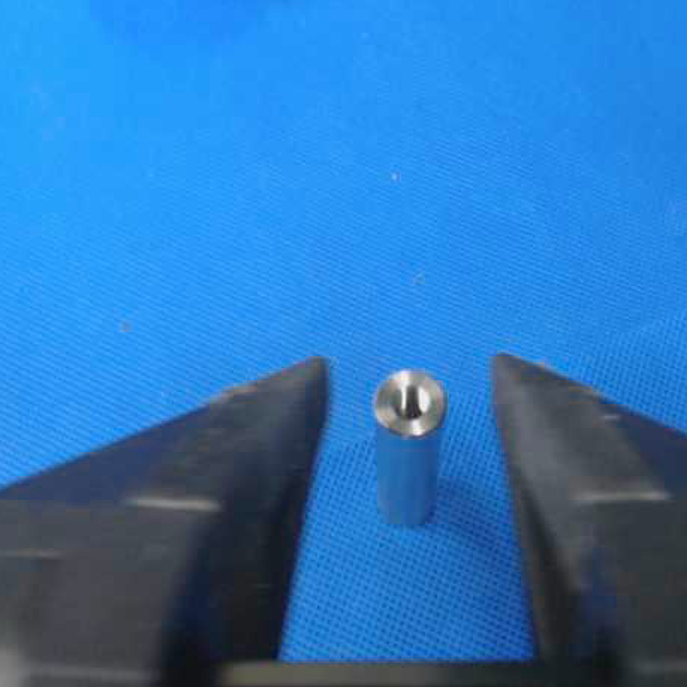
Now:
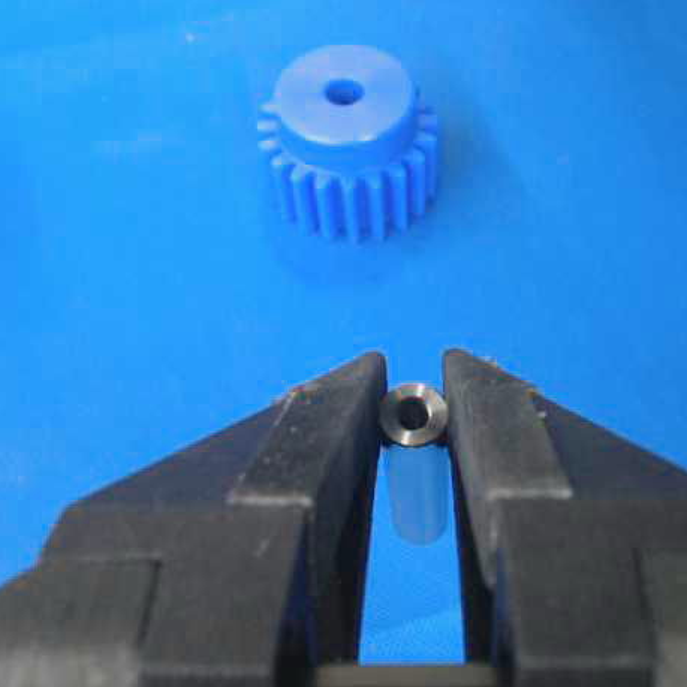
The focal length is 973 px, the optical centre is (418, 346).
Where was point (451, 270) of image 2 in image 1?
[310, 22]
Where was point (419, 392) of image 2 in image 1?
moved
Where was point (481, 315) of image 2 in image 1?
[352, 74]
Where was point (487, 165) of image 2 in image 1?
out of view
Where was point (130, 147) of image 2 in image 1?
out of view
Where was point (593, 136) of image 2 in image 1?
out of view
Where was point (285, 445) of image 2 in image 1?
on the gripper
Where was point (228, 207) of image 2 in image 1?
out of view
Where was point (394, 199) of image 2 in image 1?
out of view
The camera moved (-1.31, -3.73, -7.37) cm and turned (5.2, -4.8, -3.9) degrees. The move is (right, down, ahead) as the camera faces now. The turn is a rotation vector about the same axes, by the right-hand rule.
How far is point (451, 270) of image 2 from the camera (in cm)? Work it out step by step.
Match in image 1: (310, 22)
Lens distortion: small
Without the rotation = (310, 22) rotated by (-5.2, 4.8, 3.9) degrees = (412, 115)
Disparity in y = 115 - 270 = -155 px
Pixels from centre = 115 - 346 = -231 px
Depth = (focal length · move down - pixels from centre · move ahead) / disparity = (973 · (-3.73) - (-231) · (-7.37)) / (-155) = (-3629.29 - 1702.47) / (-155) = -5331.76 / (-155) = 34.4 cm
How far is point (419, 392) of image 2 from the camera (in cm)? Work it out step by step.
Match in image 1: it moved, so can't triangulate
Estimated depth ≈ 15.2 cm
